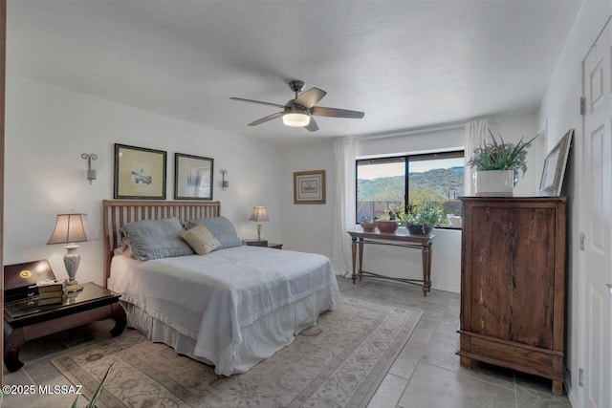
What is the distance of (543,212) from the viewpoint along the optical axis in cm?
200

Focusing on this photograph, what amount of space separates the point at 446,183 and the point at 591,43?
2.90m

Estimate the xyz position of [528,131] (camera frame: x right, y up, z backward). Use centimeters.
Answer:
(274, 90, -362)

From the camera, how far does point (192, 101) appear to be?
3305 millimetres

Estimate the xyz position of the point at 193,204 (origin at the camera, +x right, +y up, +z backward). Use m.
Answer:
(-1.59, 0.00, -4.16)

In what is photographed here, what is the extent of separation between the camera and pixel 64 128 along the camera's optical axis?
2.98m

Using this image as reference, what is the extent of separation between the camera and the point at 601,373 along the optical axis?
1.39m

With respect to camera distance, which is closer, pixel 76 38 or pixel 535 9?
pixel 535 9

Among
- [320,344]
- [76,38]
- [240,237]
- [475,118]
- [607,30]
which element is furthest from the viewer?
[240,237]

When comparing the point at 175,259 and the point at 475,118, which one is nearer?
the point at 175,259

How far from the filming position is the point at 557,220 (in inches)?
77.0

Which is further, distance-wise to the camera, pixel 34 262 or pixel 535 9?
pixel 34 262

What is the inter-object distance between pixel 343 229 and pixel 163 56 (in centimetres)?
355

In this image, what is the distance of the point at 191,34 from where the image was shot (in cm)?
201

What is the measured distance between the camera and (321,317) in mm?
3184

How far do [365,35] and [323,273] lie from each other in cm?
227

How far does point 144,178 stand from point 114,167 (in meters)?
0.36

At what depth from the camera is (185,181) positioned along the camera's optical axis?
4.11 metres

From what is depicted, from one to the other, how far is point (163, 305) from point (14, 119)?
7.15 ft

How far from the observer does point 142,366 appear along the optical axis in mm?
2223

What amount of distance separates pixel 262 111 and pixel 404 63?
1.81 metres

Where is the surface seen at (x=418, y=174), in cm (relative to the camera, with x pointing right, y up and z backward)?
(175, 46, -457)

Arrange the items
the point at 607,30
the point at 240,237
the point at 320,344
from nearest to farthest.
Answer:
the point at 607,30, the point at 320,344, the point at 240,237
